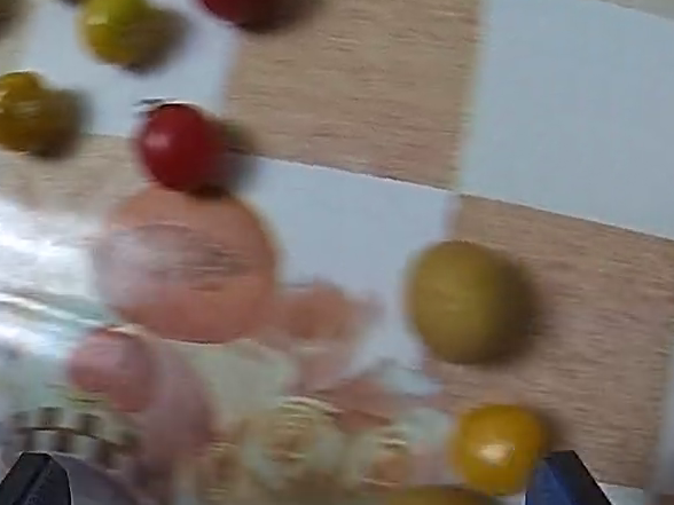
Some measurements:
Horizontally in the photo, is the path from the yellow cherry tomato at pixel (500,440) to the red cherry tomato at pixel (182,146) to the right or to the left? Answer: left
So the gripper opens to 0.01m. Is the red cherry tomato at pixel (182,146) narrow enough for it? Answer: no
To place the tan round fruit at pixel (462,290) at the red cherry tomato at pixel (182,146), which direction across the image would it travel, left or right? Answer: left
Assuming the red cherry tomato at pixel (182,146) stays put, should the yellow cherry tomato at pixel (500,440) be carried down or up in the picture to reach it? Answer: up
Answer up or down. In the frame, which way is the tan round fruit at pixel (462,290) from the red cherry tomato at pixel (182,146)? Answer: down
